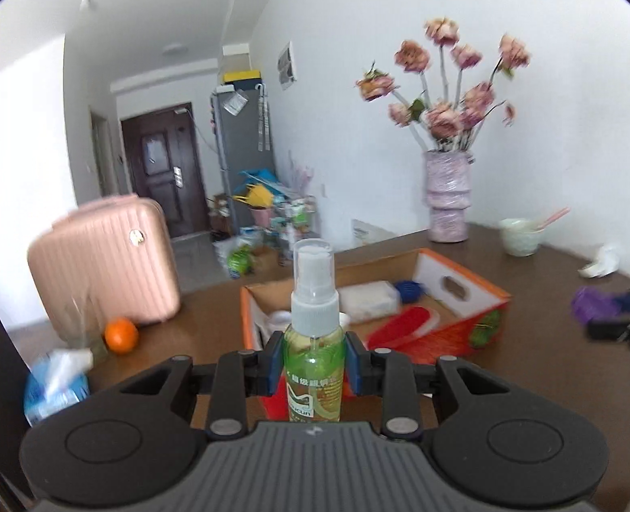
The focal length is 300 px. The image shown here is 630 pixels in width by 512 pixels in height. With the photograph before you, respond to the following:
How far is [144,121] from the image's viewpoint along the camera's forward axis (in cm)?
375.9

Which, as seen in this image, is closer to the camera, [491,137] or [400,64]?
[400,64]

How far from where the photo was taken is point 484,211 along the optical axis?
85.1cm

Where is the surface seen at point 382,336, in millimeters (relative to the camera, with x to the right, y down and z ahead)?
(86, 103, 371)

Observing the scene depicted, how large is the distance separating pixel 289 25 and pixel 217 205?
2782 millimetres

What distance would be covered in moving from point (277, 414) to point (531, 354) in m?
0.332

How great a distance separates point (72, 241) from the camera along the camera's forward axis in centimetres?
40.9

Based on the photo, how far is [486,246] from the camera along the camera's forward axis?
0.688 meters

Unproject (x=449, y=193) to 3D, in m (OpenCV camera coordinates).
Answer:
(0.334, -0.158, 0.689)

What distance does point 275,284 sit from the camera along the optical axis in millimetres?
481

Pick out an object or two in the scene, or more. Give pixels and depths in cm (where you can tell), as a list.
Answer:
- tissue pack [56, 387]
- pink case [104, 263]: 44.7 cm
- green spray bottle [315, 358]: 12.4 cm
- orange [121, 335]: 42.4 cm

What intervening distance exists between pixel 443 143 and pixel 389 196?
2.418 ft

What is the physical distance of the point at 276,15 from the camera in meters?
1.980

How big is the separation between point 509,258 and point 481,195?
32.5 cm

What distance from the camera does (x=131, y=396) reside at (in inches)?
2.45

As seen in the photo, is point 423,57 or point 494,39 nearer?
point 423,57

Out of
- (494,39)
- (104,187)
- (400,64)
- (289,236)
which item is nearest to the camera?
(400,64)

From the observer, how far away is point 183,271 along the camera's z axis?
123.52 inches
